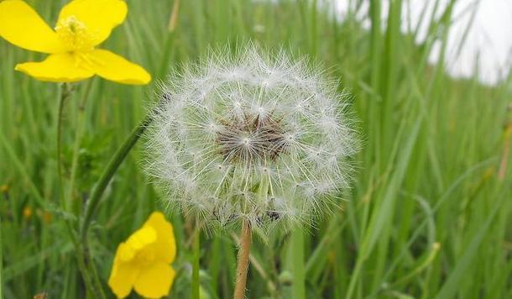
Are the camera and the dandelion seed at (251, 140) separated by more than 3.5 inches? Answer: Yes
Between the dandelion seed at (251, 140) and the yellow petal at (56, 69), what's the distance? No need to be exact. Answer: About 2 inches
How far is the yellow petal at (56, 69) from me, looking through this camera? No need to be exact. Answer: About 9 inches
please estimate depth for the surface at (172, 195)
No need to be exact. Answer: About 9 inches
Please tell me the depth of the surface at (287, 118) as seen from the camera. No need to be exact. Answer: About 9 inches
